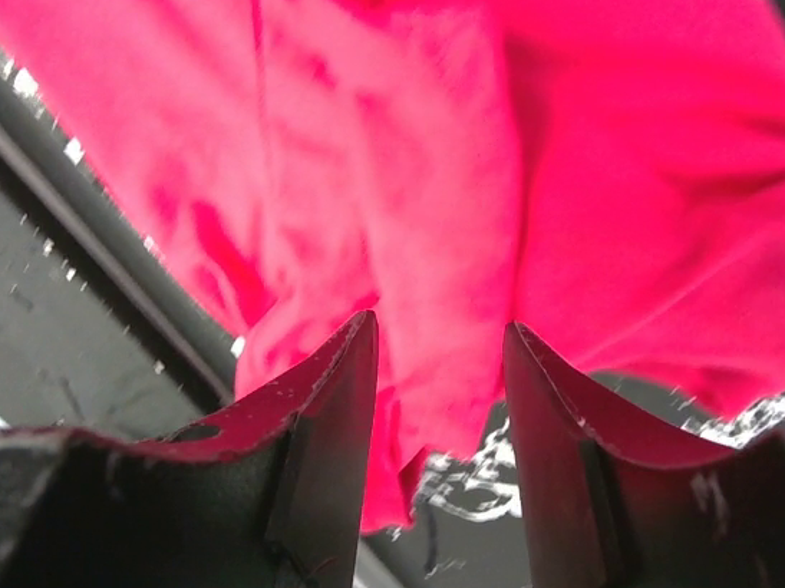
**how far away is the fabric seen at (459, 124) from the camera in this shot
Use a full sentence.**
Relative to the camera, the fabric seen at (459, 124) sits at a depth of 6.0 inches.

**How far should the hand move laterally to line up with the fabric seen at (459, 124)? Use a full sentence.**
The off-center distance of the fabric seen at (459, 124) from the gripper centerline is 0.3 inches right.

